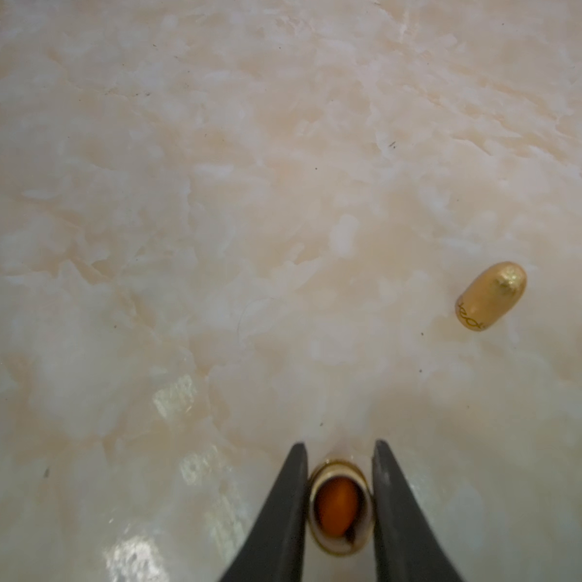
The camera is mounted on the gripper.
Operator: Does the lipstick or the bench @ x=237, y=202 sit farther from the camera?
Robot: the bench
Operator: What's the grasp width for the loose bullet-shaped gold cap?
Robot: 1.8 centimeters
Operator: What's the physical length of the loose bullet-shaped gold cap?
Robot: 3.7 centimeters
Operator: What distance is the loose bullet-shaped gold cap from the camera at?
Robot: 13.4 centimeters
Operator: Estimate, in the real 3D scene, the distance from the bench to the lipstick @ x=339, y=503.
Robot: 14.8 centimeters
